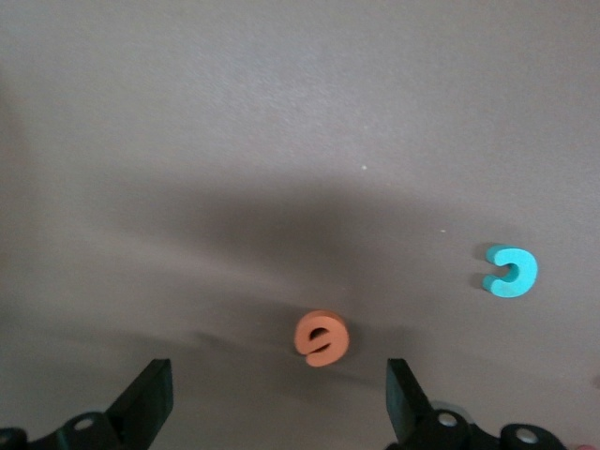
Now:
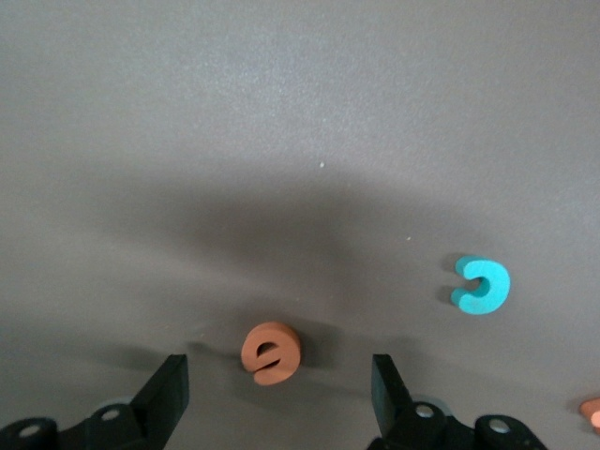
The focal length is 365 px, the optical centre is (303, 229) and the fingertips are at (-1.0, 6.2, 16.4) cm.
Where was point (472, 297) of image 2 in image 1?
[502, 282]
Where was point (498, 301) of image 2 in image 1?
[527, 284]
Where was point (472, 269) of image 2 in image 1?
[501, 257]
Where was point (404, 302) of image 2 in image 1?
[439, 289]
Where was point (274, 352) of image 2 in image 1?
[325, 336]
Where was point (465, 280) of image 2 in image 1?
[496, 267]
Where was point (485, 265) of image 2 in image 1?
[513, 253]
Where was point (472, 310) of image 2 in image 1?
[503, 294]
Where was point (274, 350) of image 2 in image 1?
[325, 335]
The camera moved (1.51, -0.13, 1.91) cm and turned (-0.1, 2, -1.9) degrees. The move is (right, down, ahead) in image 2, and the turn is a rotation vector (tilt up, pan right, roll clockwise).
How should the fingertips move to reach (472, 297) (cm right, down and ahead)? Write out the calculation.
In image 1: (502, 282)
Lens distortion: small, but the parallax is too slight for a reliable depth
Estimated depth: about 15.3 cm
Right of the camera = (x - centre x) * depth / focal length = (472 - 303) * 15.3 / 365 = 7.1 cm
Down from the camera = (y - centre y) * depth / focal length = (297 - 229) * 15.3 / 365 = 2.9 cm
Offset = (right, down, depth) - fingertips = (7.1, 2.9, 15.3) - (-1.0, 6.2, 16.4) = (8.1, -3.3, -1.1) cm
If I closed now, would that point be between the fingertips? no
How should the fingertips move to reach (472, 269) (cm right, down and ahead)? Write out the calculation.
In image 1: (501, 257)
Lens distortion: small, but the parallax is too slight for a reliable depth
Estimated depth: about 15.1 cm
Right of the camera = (x - centre x) * depth / focal length = (472 - 303) * 15.1 / 365 = 7.0 cm
Down from the camera = (y - centre y) * depth / focal length = (269 - 229) * 15.1 / 365 = 1.7 cm
Offset = (right, down, depth) - fingertips = (7.0, 1.7, 15.1) - (-1.0, 6.2, 16.4) = (8.0, -4.5, -1.3) cm
If I closed now, would that point be between the fingertips? no
